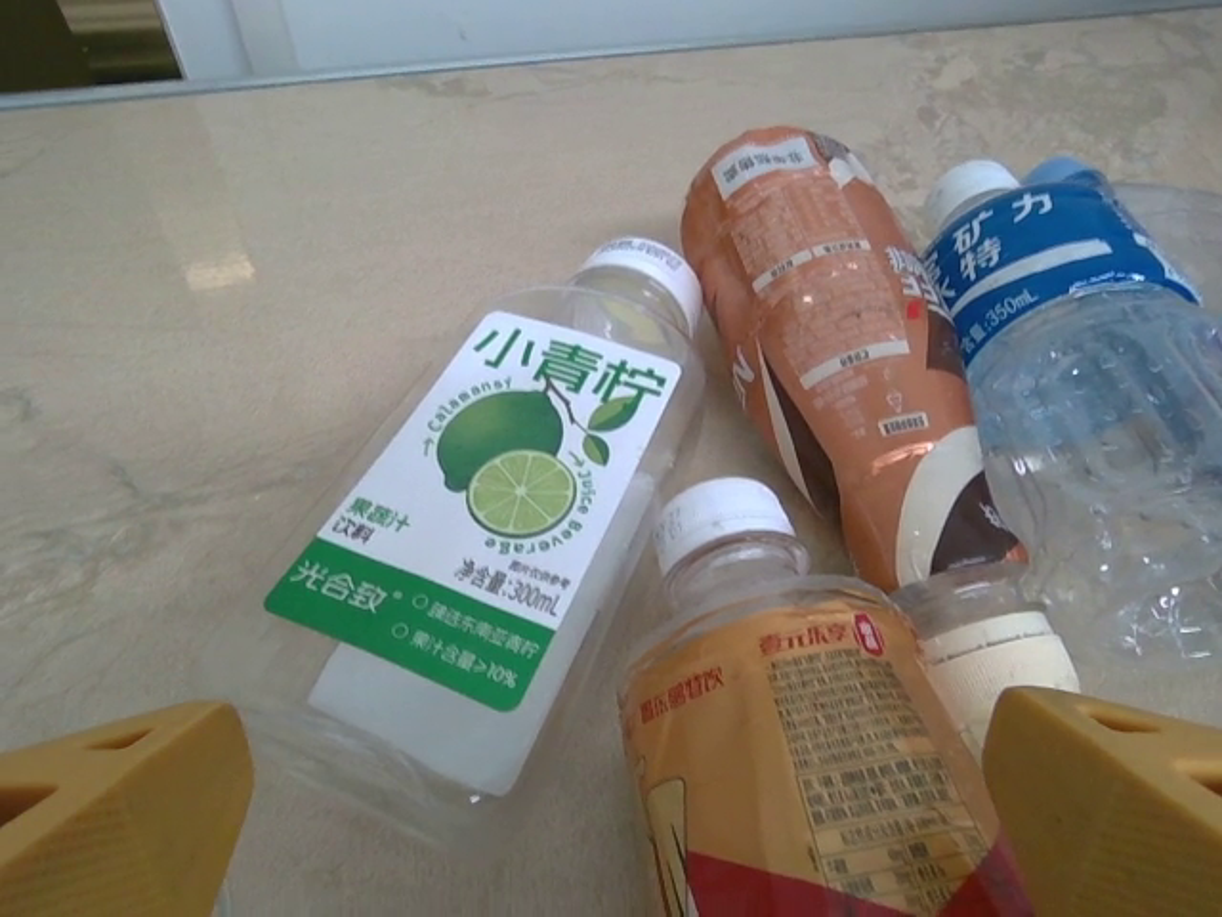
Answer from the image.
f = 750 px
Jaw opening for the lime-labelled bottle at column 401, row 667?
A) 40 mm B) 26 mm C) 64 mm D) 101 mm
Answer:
C)
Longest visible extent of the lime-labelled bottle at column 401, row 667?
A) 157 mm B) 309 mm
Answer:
A)
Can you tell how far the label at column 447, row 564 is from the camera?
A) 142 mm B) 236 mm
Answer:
A)
